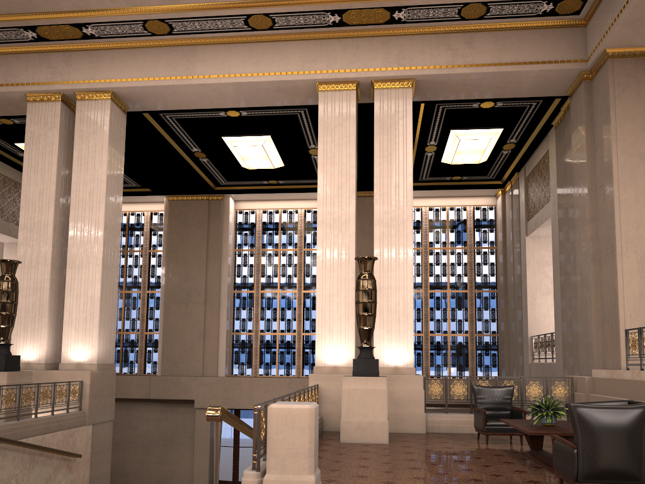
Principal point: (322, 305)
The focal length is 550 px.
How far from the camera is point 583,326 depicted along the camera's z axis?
9856 millimetres

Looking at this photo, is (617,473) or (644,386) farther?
(644,386)

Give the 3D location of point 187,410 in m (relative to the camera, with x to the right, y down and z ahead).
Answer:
(-4.17, 3.23, 17.11)

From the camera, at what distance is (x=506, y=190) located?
16.4 meters

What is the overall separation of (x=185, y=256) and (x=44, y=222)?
6.74m

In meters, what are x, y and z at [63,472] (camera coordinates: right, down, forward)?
(-4.25, 2.74, 9.10)

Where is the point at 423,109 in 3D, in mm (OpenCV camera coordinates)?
(2143, -4148, 11763)

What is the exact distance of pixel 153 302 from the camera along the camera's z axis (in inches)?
706

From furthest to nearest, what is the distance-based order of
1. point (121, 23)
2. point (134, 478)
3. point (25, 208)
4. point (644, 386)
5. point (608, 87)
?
point (134, 478)
point (25, 208)
point (121, 23)
point (608, 87)
point (644, 386)

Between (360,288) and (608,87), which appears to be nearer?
(360,288)

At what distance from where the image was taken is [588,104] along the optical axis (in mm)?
9825

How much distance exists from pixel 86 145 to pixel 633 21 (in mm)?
9637

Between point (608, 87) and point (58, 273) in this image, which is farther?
point (58, 273)

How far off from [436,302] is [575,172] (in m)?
7.25

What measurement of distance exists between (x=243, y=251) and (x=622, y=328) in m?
11.8

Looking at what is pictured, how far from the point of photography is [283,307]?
17.5 m

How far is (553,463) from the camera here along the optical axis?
5.19 m

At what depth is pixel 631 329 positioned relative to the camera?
8274 mm

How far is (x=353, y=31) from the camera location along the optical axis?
1019cm

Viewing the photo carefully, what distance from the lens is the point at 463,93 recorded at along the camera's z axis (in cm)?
1071

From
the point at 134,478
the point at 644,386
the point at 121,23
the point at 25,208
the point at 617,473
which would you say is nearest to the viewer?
the point at 617,473

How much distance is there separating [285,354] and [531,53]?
10750mm

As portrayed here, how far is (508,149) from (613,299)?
20.4 feet
